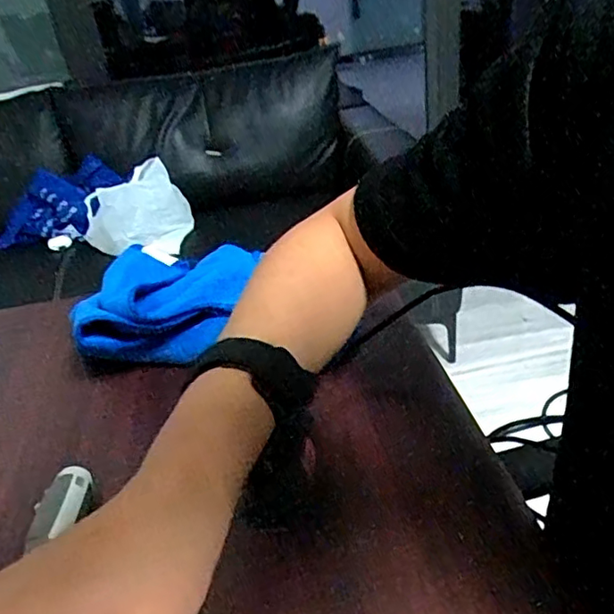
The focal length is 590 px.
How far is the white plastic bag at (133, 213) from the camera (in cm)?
167.3
